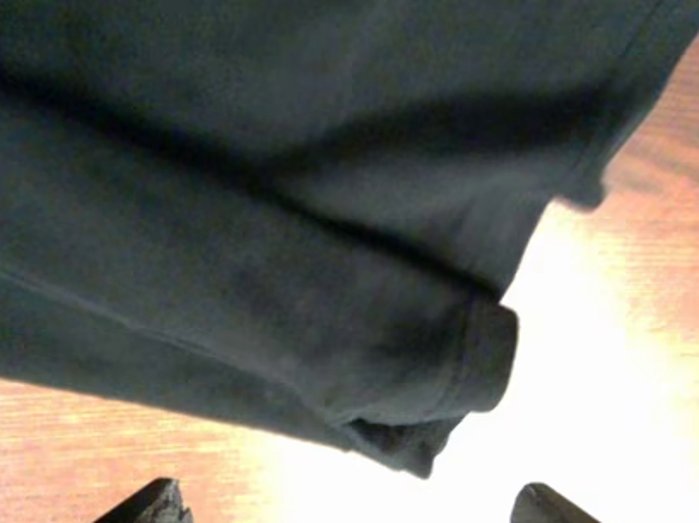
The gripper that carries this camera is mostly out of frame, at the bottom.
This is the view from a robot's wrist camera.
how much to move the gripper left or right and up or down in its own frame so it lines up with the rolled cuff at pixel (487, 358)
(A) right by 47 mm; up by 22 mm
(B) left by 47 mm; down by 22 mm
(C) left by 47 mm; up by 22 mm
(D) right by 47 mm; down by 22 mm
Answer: D
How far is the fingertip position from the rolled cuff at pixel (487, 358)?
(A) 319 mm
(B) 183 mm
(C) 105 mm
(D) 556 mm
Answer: C
